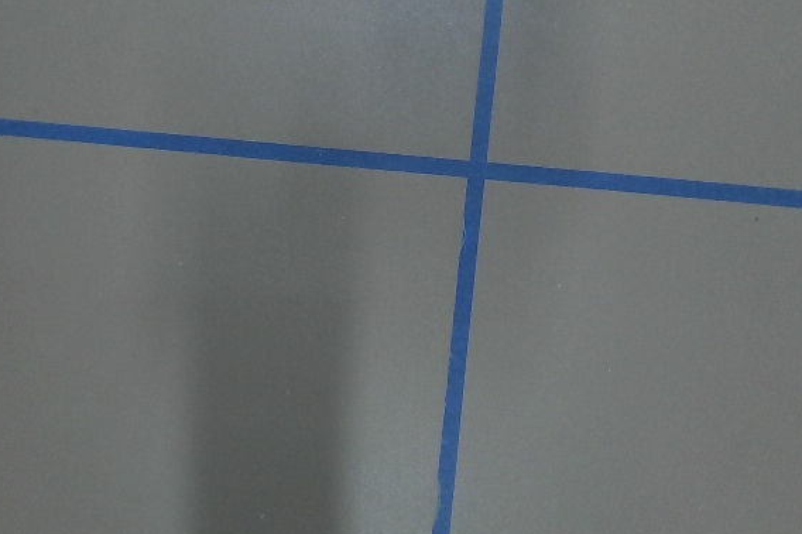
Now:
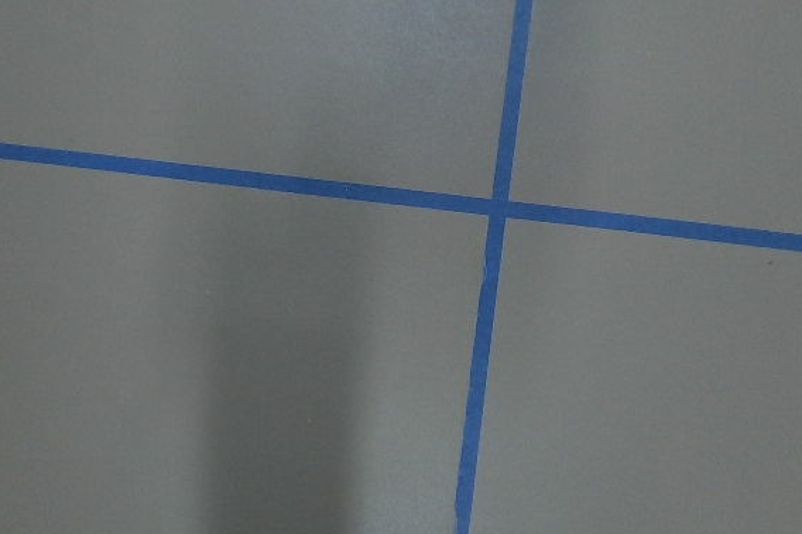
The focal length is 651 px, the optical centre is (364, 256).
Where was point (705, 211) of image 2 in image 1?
[689, 167]
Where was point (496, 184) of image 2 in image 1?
[474, 145]
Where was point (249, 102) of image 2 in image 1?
[218, 67]
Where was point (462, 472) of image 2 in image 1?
[445, 440]
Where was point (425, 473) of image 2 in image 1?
[408, 442]
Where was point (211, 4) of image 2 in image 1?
out of view
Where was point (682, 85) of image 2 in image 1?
[665, 38]
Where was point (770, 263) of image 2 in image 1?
[757, 219]
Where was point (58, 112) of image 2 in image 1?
[23, 82]
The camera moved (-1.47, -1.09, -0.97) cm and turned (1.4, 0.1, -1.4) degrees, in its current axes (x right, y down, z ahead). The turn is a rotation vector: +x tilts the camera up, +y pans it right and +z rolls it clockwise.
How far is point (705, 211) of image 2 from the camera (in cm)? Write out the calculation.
In image 1: (689, 167)
Lens distortion: small
Without the rotation = (689, 167) rotated by (-1.4, -0.1, 1.4) degrees = (689, 191)
Parallax in y = 191 − 211 = -20 px
Pixels from centre = 191 − 256 = -65 px
Depth = (focal length × move down − pixels from centre × move ahead) ÷ parallax = (651 × (-1.09) − (-65) × (-0.97)) ÷ (-20) = (-709.59 − 63.05) ÷ (-20) = -772.64 ÷ (-20) = 38.6 cm
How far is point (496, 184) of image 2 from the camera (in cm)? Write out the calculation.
In image 1: (474, 145)
Lens distortion: small
Without the rotation = (474, 145) rotated by (-1.4, -0.1, 1.4) degrees = (475, 164)
Parallax in x = 475 − 496 = -21 px
Pixels from centre = 475 − 364 = 111 px
Depth = (focal length × move right − pixels from centre × move ahead) ÷ parallax = (651 × (-1.47) − 111 × (-0.97)) ÷ (-21) = (-956.97 − (-107.67)) ÷ (-21) = -849.3 ÷ (-21) = 40.4 cm
